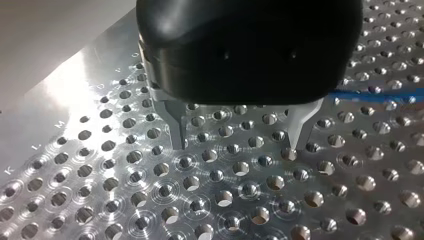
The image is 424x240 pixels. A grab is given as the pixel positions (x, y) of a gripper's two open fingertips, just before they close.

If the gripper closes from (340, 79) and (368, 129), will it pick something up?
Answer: Yes

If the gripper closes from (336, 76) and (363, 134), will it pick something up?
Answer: Yes

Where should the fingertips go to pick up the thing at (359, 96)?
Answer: [[341, 87], [357, 119]]

